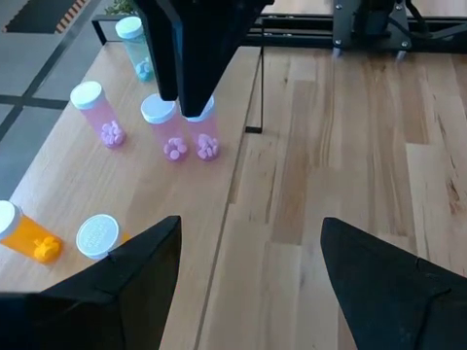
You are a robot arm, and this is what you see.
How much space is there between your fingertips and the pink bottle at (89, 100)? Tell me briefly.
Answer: Approximately 20.9 centimetres.
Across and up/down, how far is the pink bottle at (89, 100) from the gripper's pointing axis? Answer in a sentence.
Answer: The in-plane displacement from the gripper axis to the pink bottle at (89, 100) amounts to 12.5 centimetres to the left and 2.7 centimetres up.
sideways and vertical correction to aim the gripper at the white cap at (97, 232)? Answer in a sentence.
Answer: I'd say 8.9 centimetres to the left and 4.0 centimetres down.
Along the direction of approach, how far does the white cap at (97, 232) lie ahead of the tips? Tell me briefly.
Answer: Something like 6.9 centimetres.
